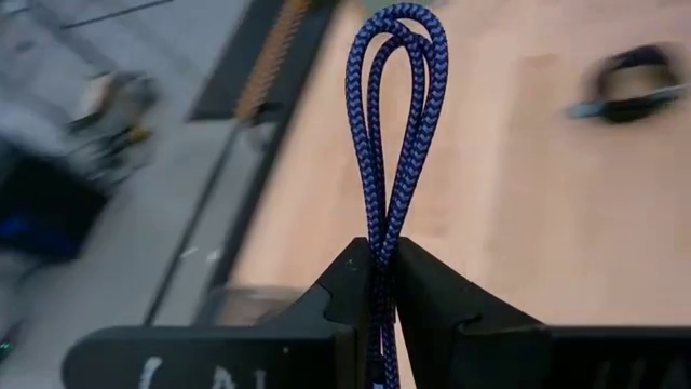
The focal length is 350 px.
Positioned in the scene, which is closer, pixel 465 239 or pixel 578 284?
pixel 578 284

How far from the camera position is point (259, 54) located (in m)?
2.205

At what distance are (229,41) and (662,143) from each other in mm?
2613

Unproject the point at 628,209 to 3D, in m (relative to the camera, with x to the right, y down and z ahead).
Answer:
(0.258, 0.011, 0.319)

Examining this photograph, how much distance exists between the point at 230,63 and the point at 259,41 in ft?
0.784

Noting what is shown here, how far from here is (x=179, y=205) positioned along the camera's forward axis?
1.839 metres

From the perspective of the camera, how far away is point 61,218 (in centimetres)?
171.1

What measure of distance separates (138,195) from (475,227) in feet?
6.973

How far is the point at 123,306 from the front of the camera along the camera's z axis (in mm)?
1624

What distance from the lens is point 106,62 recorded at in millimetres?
2977

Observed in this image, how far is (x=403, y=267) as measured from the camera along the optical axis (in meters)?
0.089

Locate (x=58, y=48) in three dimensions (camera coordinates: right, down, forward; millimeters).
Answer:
(-2172, -1120, 2598)

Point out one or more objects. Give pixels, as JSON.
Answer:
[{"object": "blue-purple cable", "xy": [391, 129]}]

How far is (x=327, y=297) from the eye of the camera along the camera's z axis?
0.068 metres

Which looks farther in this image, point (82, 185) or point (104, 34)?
point (104, 34)

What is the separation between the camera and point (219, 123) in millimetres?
2052

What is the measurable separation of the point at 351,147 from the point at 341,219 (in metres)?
0.108
